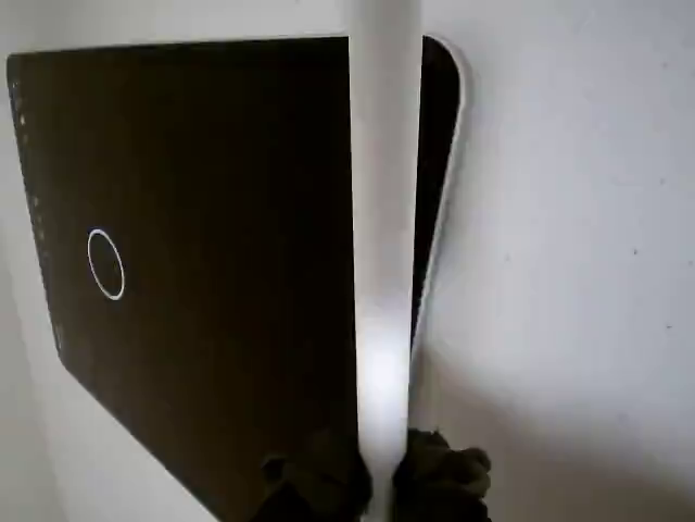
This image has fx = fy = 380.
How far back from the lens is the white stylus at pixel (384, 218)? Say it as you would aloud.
Seven centimetres

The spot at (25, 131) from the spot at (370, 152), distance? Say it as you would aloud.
Twenty-six centimetres

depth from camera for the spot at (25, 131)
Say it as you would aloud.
Twenty-three centimetres

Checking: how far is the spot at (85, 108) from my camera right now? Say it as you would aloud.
Seventeen centimetres

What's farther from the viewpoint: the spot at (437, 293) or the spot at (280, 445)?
The spot at (280, 445)

